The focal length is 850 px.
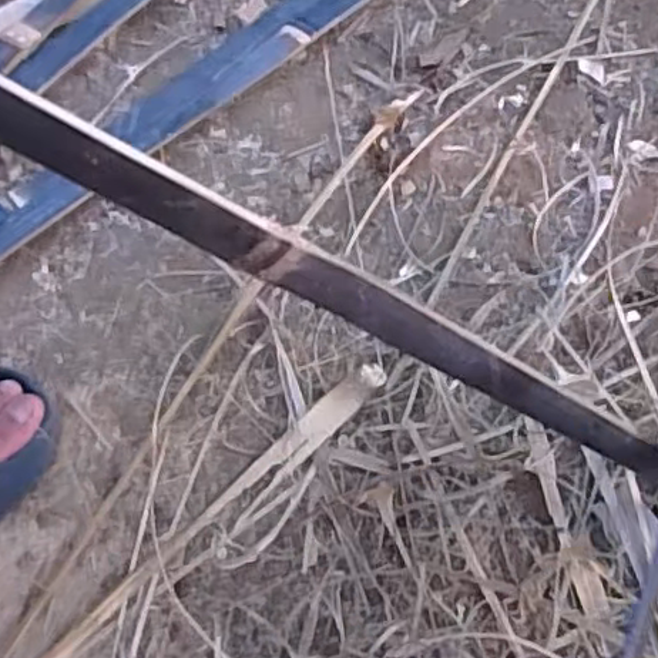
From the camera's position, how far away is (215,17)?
0.780 m

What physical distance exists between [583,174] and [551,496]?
26.3cm

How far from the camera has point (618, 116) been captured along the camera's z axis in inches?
26.82

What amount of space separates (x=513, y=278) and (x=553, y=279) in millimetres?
30

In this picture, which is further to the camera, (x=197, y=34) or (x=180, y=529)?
(x=197, y=34)

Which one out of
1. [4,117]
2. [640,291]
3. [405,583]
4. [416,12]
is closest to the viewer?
[4,117]

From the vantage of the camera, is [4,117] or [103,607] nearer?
[4,117]

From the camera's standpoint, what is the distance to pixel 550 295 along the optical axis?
2.056 feet

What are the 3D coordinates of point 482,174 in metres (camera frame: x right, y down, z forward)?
(0.126, -0.127, 0.678)

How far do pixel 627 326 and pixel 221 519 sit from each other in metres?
0.320

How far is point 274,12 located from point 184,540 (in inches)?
18.43

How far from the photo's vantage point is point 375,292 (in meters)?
0.342

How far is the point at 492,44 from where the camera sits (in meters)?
0.726

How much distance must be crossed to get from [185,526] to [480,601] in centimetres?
20.4

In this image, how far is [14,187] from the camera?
2.379 feet

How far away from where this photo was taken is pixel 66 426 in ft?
2.074

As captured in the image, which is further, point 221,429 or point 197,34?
point 197,34

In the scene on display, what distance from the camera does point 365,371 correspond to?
60.2 centimetres

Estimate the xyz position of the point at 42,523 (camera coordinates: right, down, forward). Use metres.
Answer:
(-0.193, 0.131, 0.610)

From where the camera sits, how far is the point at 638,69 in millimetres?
700

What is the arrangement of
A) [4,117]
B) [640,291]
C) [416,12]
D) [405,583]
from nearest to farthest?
[4,117] < [405,583] < [640,291] < [416,12]

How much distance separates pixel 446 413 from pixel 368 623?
148 mm

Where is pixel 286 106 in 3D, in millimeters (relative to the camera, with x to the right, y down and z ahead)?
(-35, -194, 731)
